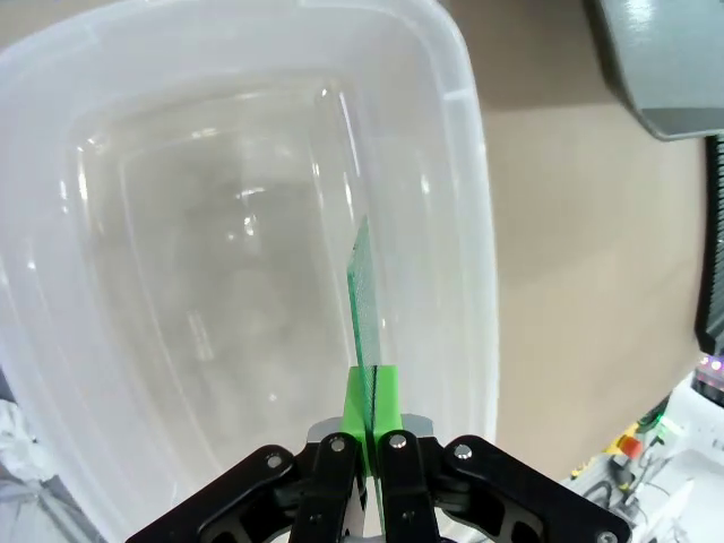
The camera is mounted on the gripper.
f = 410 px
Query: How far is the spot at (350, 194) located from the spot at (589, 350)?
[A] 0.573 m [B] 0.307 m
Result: B
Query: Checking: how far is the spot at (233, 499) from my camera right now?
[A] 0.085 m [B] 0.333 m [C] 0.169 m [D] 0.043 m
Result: A
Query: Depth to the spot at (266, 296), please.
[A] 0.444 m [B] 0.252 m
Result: B
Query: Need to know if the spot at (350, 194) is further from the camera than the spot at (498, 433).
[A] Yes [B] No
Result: B
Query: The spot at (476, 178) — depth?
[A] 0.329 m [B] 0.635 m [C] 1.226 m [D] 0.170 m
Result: D
